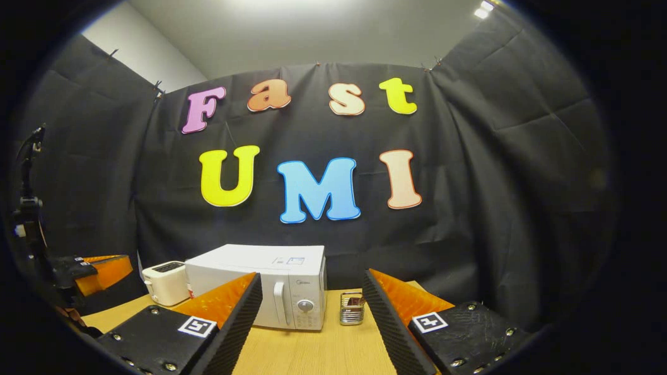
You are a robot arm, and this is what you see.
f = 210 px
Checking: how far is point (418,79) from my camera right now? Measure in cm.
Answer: 98.7 centimeters
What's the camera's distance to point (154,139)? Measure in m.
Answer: 0.807 meters
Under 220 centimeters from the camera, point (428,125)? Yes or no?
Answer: yes
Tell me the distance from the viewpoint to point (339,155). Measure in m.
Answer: 0.893 meters
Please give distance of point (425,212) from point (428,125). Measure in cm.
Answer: 50.0 centimeters
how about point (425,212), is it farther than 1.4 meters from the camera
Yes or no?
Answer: no
